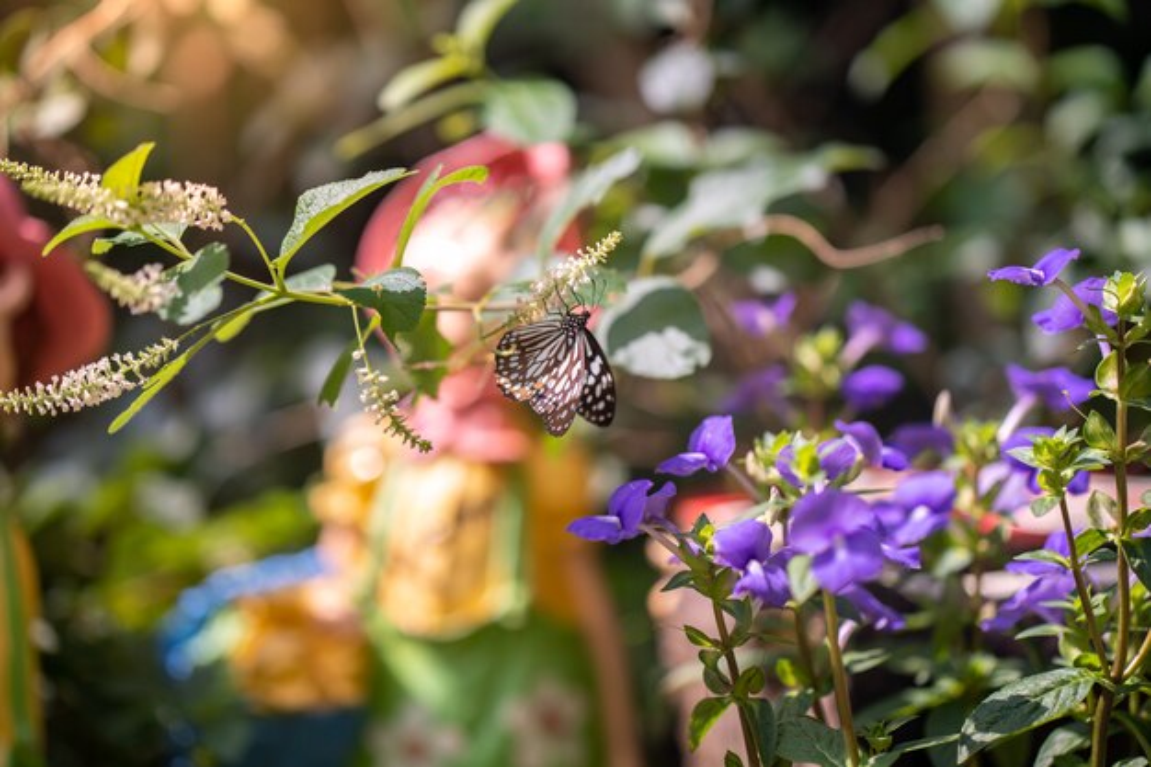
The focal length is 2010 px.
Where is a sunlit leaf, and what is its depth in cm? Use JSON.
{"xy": [330, 206], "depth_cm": 82.3}
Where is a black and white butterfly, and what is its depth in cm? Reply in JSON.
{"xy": [558, 370], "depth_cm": 88.0}
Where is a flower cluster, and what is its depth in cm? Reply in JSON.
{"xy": [565, 278], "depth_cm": 84.4}
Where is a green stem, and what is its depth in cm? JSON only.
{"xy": [1082, 585], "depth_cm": 82.7}
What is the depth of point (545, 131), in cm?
123.3
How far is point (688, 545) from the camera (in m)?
0.863
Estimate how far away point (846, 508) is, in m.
0.780
